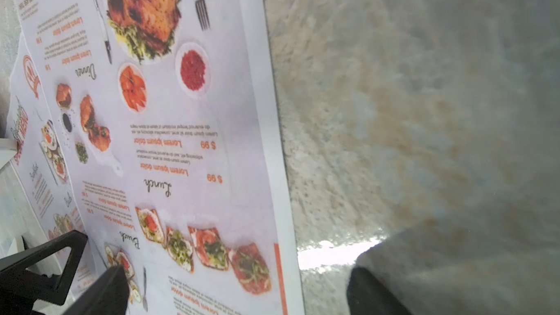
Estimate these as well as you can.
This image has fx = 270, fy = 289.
### how far away is the menus at (153, 140) from the camera in this shot
14.7 centimeters

### how far is the menus at (153, 140) off the gripper centerline, left or right?
left 5.0 centimeters

### how much up/down does the arm need to go, in the gripper's own frame, to face the menus at (153, 140) straight on
up 1.5 centimeters

